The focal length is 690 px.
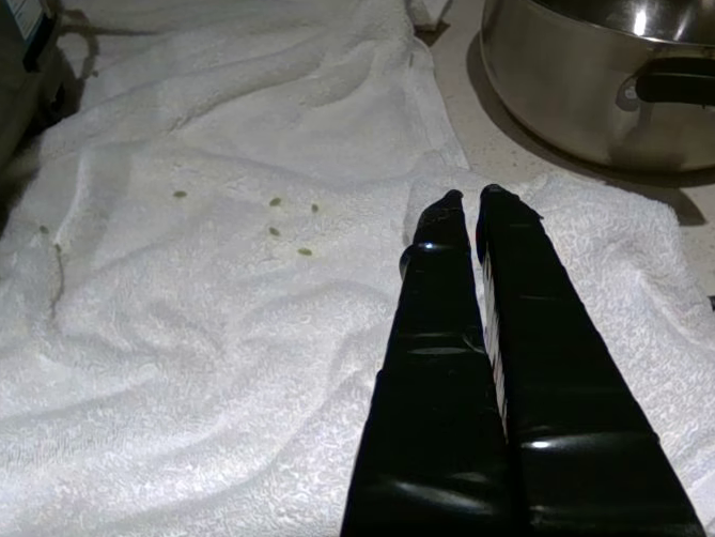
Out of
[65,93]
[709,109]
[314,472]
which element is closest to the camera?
[314,472]

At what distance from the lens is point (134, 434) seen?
0.341 m

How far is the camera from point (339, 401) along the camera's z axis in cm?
33.9

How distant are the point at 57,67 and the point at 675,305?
0.416m

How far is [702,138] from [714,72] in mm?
82

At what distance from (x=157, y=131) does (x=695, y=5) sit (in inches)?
16.65

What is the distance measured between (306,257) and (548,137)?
0.190 meters

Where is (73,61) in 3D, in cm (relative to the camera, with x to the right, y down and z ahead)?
(-21.5, -15.8, 54.6)

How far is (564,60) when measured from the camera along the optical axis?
0.411 metres

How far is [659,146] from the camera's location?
423 millimetres

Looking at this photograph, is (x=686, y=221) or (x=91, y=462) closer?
(x=91, y=462)

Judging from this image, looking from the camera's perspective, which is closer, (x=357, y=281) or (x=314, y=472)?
(x=314, y=472)

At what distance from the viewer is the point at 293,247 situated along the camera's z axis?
417 millimetres

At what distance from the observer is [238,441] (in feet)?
1.103

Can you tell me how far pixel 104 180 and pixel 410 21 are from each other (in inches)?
10.45

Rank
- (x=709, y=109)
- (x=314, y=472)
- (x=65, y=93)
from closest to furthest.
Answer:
1. (x=314, y=472)
2. (x=709, y=109)
3. (x=65, y=93)

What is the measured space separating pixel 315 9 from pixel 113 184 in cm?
23.4

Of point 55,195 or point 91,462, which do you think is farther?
point 55,195

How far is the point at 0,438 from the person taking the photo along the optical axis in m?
0.342

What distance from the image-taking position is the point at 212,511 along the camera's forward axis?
31.2cm

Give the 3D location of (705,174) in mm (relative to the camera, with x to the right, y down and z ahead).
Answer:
(245, -65, 459)

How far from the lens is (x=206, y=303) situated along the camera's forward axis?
15.42 inches

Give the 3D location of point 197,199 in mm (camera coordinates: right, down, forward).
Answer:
(-99, -43, 448)
